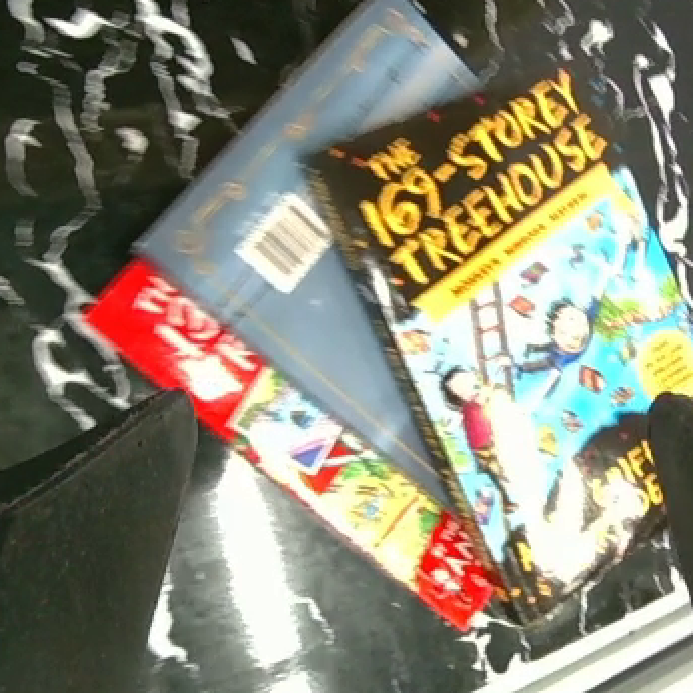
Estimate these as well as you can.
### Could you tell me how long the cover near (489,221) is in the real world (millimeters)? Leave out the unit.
189

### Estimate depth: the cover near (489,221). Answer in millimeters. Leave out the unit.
303

